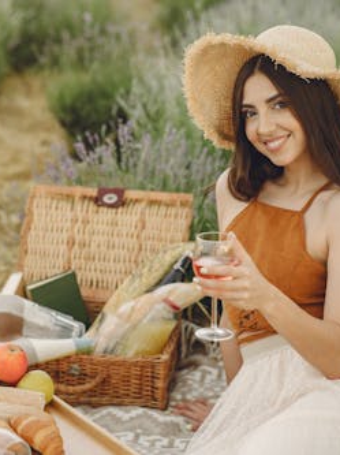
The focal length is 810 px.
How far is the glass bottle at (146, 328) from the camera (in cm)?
320.7
